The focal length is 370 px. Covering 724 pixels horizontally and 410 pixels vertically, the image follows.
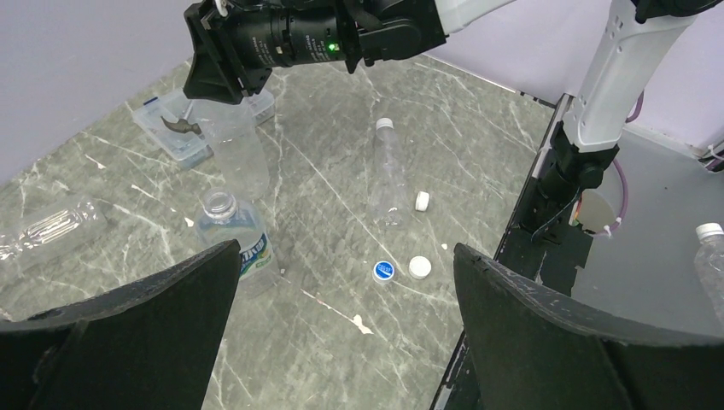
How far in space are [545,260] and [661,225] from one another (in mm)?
239

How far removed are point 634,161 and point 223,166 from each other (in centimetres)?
74.0

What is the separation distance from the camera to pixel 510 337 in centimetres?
9.3

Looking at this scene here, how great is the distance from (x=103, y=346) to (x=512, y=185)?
0.66 m

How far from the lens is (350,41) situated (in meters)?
0.35

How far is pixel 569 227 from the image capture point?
597mm

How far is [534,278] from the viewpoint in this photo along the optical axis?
0.55 m

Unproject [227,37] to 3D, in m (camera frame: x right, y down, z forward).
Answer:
(-0.127, -0.162, 0.348)

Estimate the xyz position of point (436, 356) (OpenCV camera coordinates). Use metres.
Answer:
(0.098, 0.193, 0.475)

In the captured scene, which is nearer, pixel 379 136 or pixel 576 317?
pixel 576 317

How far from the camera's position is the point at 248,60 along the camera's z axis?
0.37 metres

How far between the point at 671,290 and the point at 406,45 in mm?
552

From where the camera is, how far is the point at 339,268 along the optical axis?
1.745 ft

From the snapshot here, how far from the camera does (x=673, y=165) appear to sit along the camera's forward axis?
2.299 feet

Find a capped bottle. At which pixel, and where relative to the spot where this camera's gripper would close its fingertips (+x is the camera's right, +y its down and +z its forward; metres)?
[708,255], offset (0.543, 0.057, 0.415)

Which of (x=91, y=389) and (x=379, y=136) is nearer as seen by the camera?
(x=91, y=389)

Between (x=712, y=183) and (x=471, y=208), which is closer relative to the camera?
(x=471, y=208)

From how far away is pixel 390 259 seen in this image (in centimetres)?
54.7
